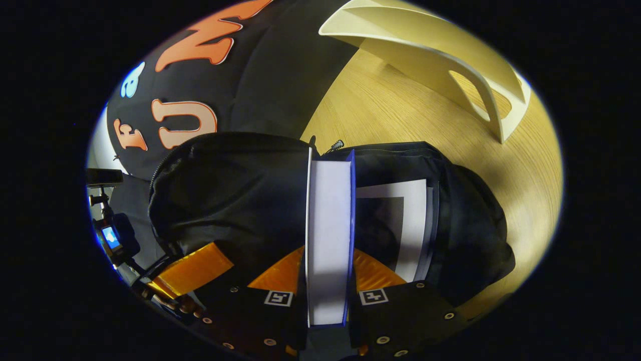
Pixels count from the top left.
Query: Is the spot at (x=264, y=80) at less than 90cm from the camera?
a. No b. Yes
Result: b
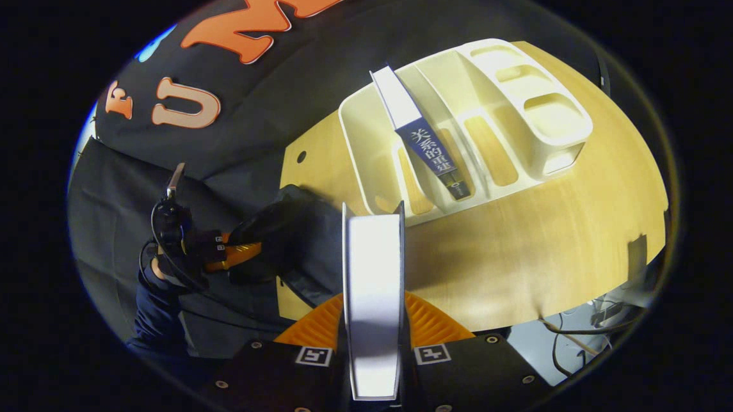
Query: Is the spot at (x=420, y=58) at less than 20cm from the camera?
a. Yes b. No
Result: b
